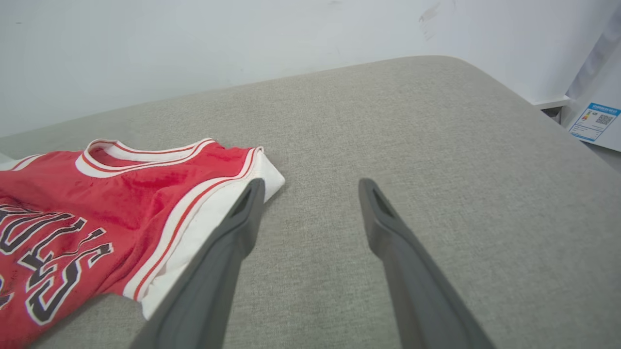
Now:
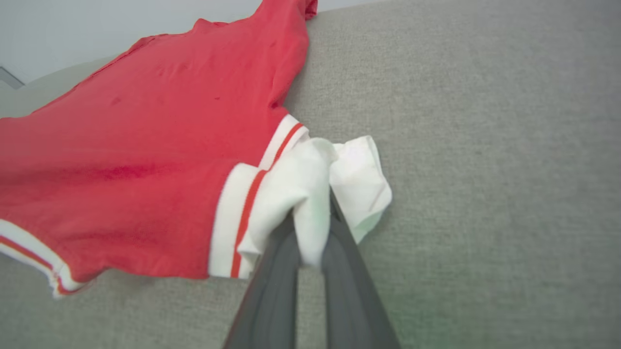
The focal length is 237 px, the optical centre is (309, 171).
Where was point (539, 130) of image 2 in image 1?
[369, 153]
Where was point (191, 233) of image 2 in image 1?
[153, 244]
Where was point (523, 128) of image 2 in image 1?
[360, 153]
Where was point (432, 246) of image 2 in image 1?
[308, 226]
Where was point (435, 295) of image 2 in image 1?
[309, 252]
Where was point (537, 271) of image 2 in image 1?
[363, 228]
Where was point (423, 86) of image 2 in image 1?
[306, 135]
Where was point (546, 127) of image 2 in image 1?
[373, 151]
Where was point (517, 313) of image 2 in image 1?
[353, 252]
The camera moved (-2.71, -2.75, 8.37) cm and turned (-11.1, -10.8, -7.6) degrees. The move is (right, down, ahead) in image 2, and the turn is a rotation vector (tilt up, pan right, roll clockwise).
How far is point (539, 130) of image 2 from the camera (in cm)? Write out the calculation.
In image 1: (369, 153)
Lens distortion: too large to triangulate
Depth by eye ~ 13.7 cm
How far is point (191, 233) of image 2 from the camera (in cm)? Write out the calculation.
In image 1: (153, 244)
Lens distortion: small
With the camera's turn undone = (153, 244) rotated by (11.1, 10.8, 7.6) degrees = (210, 176)
Disparity in y = 176 - 233 = -57 px
Pixels from centre = 176 - 171 = 5 px
Depth = (focal length * move down - pixels from centre * move ahead) / disparity = (237 * (-2.75) - 5 * 8.37) / (-57) = (-651.75 - 41.85) / (-57) = -693.6 / (-57) = 12.2 cm
